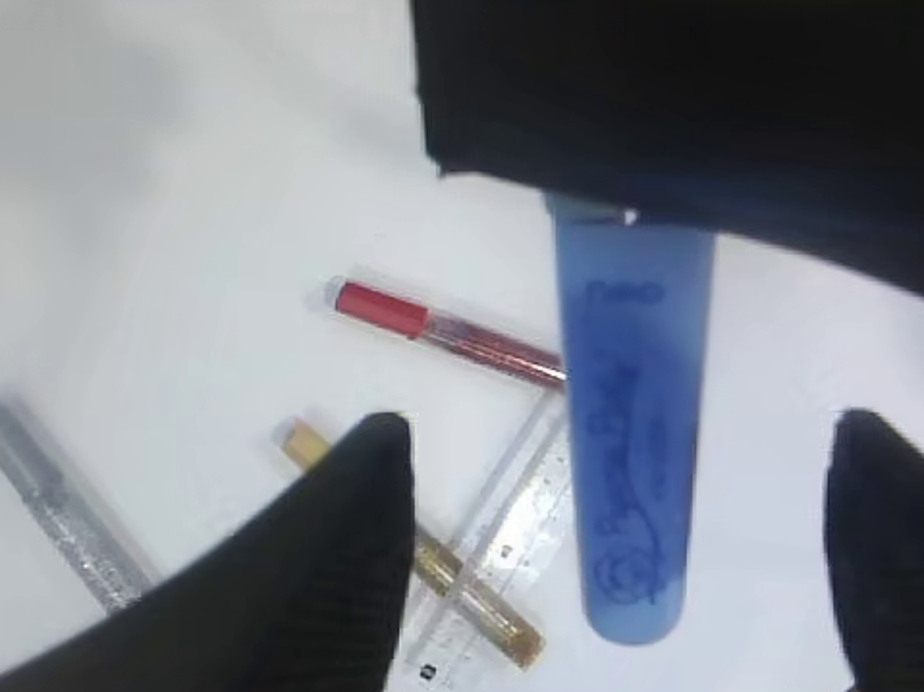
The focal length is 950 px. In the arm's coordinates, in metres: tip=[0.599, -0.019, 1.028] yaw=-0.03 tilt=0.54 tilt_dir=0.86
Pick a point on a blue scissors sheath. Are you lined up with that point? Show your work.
Blue scissors sheath: at (633, 453)
Spot straight below the gripper: (623, 476)
Error right in the picture ≈ -0.003 m
Error up in the picture ≈ 0.005 m
Picture right, in the arm's axes = (cos(yaw), sin(yaw)) = (cos(-0.03), sin(-0.03)) = (1.000, -0.030)
Picture up, in the arm's axes = (-sin(yaw), cos(yaw)) = (0.030, 1.000)
Move = error right × picture right + error up × picture up = -0.003 × (1.000, -0.030) + 0.005 × (0.030, 1.000) = (-0.003, 0.005) m
Target = tip + move = (0.599, -0.019) + (-0.003, 0.005) = (0.596, -0.014) m
Distance to move = √((-0.003)² + 0.005²) = 0.006 m
Lined up (within 0.02 m)? 0.006 < 0.02, so yes
